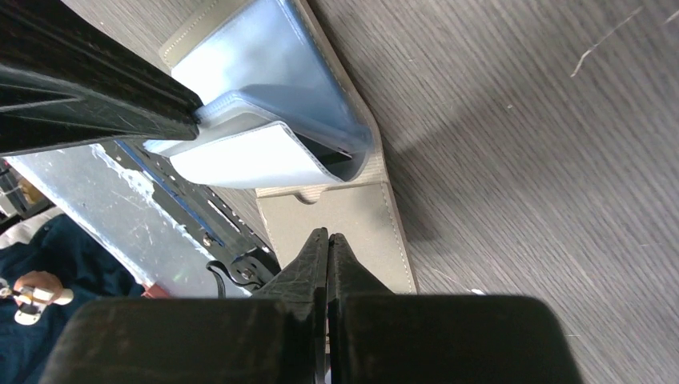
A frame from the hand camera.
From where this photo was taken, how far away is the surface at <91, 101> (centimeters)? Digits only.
11.0
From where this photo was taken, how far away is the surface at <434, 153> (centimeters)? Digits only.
14.1
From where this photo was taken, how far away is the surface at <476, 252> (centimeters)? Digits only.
16.5
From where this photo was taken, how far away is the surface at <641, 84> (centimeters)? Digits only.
9.2
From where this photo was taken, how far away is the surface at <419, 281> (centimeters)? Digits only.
20.5
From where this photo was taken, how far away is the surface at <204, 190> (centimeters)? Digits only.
27.8
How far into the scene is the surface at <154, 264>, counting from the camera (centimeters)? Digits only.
54.2
